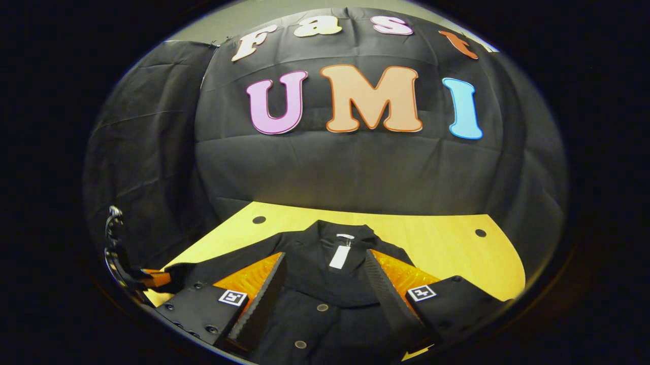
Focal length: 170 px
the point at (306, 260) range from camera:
37.7 cm
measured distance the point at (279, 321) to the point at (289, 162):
61.1 cm
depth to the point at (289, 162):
65.9 cm
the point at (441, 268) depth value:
31.1 cm
